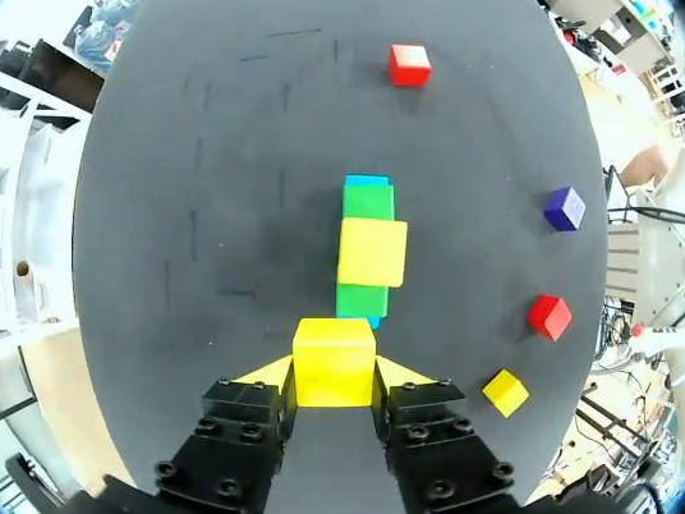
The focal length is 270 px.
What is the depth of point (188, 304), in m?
0.222
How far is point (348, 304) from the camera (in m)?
0.158
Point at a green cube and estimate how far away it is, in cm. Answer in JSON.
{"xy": [364, 201], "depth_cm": 15.4}
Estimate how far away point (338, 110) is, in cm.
21.1
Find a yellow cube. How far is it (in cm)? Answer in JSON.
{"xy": [373, 244], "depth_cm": 12.6}
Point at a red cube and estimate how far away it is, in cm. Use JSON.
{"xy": [410, 67], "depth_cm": 17.7}
